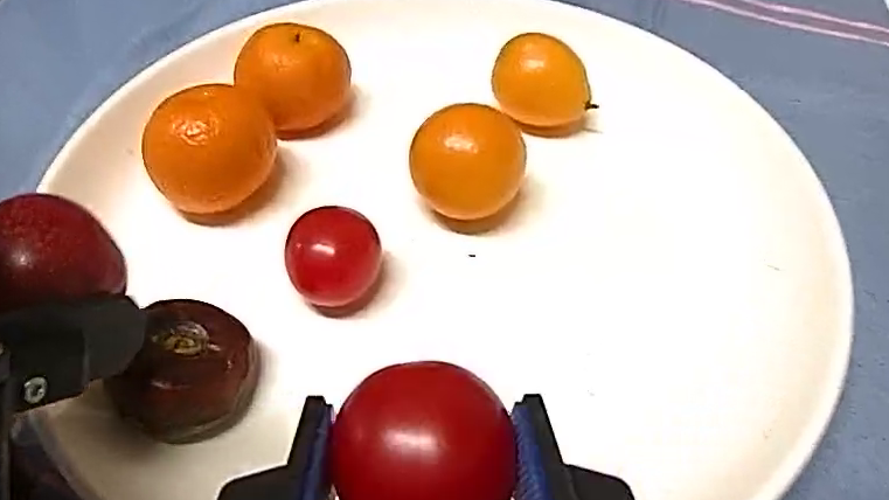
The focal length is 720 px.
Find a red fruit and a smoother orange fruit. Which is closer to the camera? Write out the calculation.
Red fruit: at (32, 250), depth ≈ 13.8 cm
Smoother orange fruit: at (207, 145), depth ≈ 22.0 cm
Depths: 13.8 < 22.0
Closer to the camera: red fruit
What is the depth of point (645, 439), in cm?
18.0
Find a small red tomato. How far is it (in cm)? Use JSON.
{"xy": [422, 445], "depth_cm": 10.4}
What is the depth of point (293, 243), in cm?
20.6
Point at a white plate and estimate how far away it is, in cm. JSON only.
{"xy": [661, 282], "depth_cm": 21.9}
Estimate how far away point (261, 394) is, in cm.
19.5
